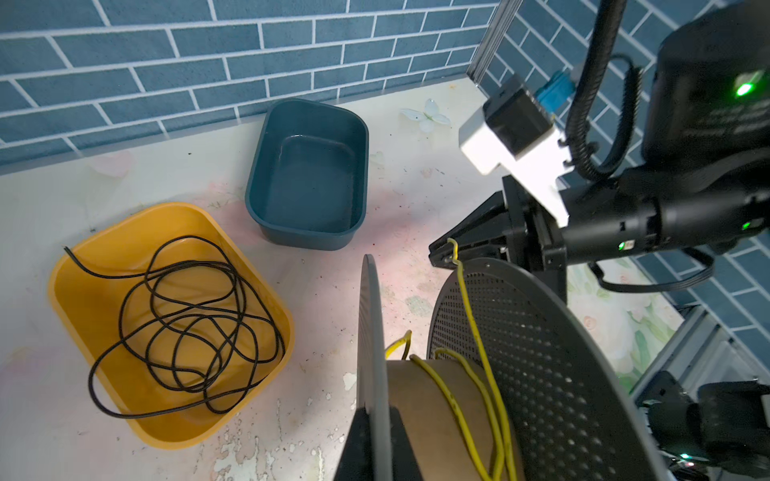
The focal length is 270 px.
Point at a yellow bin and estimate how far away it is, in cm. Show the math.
Position in the image: (104, 257)
Opposite edges: (93, 235), (237, 411)
Apparent size = sqrt((237 - 93)^2 + (411 - 235)^2) = 227 px
True size: about 24.4 cm
Depth = focal length * true size / apparent size = 270 * 24.4 / 227 = 29.0 cm
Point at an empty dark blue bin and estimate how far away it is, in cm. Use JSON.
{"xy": [309, 179], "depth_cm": 47.0}
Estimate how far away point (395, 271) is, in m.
0.437
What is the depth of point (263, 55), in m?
0.459
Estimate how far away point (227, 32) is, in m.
0.408
